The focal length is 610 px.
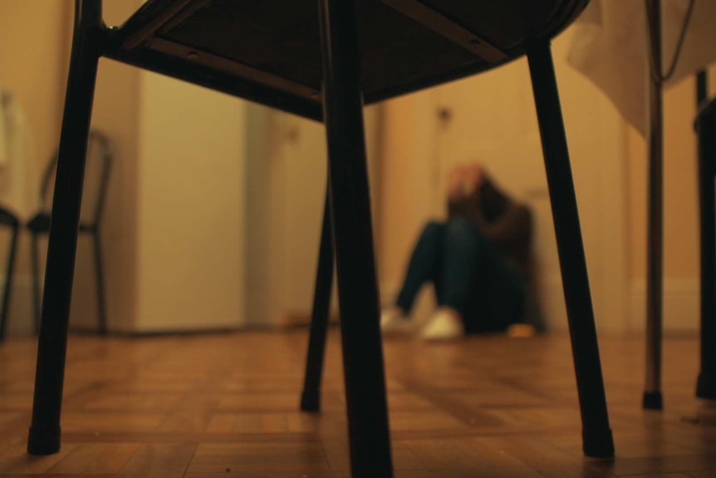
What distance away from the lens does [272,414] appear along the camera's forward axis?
28.5 inches

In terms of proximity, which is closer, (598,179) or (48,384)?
(48,384)

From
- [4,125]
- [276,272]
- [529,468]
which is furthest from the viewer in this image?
[276,272]

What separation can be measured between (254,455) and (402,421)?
209 millimetres

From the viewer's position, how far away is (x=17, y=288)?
88.7 inches

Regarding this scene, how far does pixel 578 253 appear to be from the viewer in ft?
1.65

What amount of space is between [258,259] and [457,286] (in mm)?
1094

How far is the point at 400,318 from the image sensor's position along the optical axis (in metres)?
2.23

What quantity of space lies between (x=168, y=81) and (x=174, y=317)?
900 mm

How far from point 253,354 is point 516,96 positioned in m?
1.84

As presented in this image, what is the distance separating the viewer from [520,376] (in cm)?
110

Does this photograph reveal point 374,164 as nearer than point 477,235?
No

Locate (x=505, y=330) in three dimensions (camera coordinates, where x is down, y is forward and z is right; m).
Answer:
(0.37, 2.44, 0.59)

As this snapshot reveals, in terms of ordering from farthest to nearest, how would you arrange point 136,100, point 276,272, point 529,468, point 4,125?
point 276,272, point 136,100, point 4,125, point 529,468

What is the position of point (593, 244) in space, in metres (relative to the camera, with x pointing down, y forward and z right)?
(0.02, 2.52, 0.98)

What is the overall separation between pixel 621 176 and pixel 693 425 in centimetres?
200

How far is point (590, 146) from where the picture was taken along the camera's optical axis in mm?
2543

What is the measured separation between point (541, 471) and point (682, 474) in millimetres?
106

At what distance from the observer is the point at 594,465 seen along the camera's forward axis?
49 centimetres

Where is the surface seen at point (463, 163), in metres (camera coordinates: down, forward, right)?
(-0.36, 2.86, 0.50)

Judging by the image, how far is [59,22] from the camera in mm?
1113

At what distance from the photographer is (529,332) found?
2.41m

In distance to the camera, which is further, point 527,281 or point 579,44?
point 527,281
